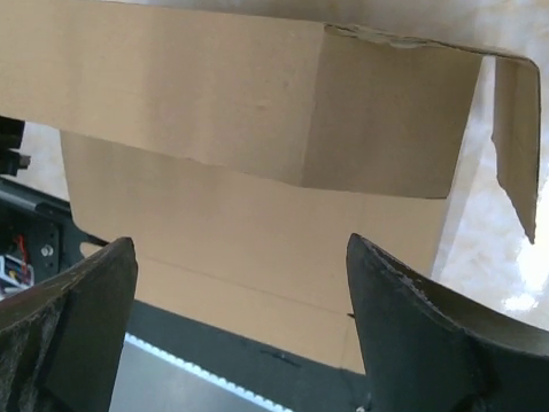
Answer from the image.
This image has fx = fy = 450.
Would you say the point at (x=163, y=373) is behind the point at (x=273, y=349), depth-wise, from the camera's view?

Yep

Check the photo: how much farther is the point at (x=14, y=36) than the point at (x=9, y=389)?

Around 5.3 inches

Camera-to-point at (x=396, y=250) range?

Around 15.0 inches

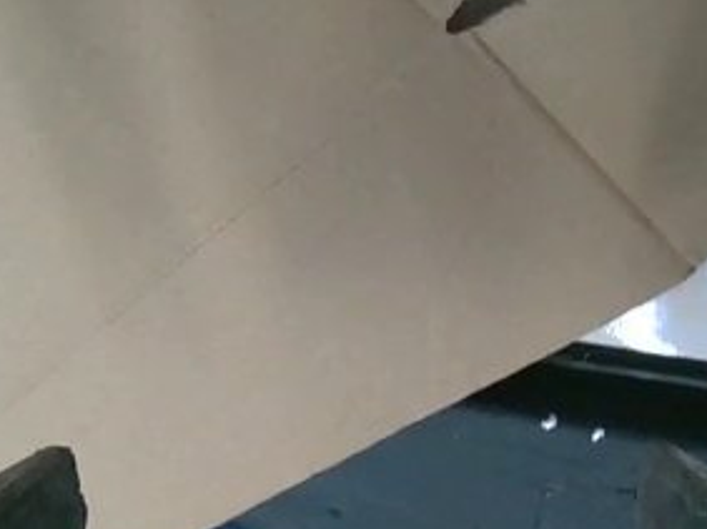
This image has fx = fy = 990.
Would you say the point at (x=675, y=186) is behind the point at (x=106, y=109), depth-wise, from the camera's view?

Nope

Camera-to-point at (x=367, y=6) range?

Around 6.5 inches

